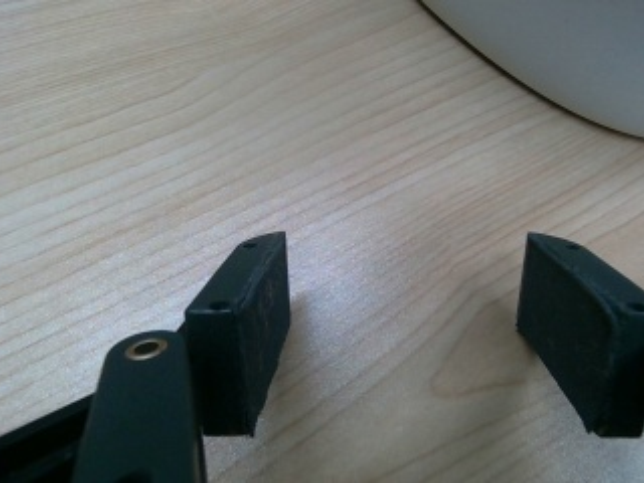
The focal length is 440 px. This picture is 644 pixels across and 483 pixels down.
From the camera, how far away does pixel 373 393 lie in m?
0.096

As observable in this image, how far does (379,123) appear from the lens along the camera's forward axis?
0.138m

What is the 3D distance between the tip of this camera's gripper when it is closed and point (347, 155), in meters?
0.041

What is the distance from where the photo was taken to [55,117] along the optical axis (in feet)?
0.489

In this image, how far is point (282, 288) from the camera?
8.8 cm

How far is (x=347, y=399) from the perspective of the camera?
0.315ft

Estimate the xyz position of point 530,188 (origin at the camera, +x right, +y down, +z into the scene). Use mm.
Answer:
(60, -15, 121)

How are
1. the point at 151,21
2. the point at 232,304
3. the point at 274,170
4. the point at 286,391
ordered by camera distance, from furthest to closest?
1. the point at 151,21
2. the point at 274,170
3. the point at 286,391
4. the point at 232,304

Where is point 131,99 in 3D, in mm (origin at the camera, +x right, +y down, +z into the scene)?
(-63, -47, 151)

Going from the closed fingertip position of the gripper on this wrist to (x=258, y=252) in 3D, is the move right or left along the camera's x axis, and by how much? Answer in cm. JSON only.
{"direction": "left", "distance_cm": 3.2}

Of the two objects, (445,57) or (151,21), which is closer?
(445,57)

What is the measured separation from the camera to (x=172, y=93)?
0.151 m

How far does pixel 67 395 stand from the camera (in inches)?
4.01

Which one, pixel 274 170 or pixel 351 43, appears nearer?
pixel 274 170

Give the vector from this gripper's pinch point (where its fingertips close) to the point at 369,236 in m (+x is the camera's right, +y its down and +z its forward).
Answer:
(-0.007, -0.009, 0.005)

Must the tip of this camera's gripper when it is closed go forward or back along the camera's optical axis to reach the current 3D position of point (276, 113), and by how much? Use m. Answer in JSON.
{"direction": "forward", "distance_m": 0.031}

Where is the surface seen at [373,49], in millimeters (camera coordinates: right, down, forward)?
(19, -70, 157)

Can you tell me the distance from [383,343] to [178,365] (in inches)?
2.09

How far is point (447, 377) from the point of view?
9.6 cm

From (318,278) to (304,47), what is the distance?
94 mm

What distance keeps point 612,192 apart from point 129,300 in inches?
5.28

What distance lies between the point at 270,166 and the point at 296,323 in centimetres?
5.0

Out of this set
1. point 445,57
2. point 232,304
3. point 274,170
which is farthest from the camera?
point 445,57

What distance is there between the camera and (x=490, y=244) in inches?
4.44

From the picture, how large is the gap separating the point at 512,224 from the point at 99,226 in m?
0.113

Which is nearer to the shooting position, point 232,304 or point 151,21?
point 232,304

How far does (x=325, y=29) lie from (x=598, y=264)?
134mm
